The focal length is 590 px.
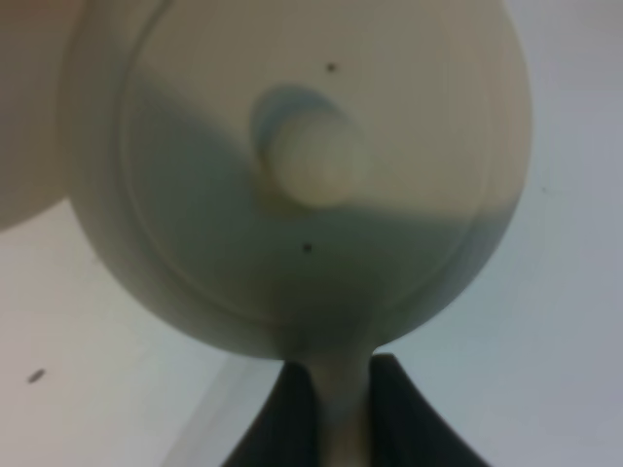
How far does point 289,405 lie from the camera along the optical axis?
9.6 cm

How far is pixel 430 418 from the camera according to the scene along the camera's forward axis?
0.090m

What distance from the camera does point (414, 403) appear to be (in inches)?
3.74

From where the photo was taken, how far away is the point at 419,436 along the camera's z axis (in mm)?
85

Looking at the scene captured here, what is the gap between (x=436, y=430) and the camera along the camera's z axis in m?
0.087

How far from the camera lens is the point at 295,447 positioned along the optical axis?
0.277ft

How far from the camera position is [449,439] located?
8.5 cm

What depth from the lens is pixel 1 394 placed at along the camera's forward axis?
0.217m
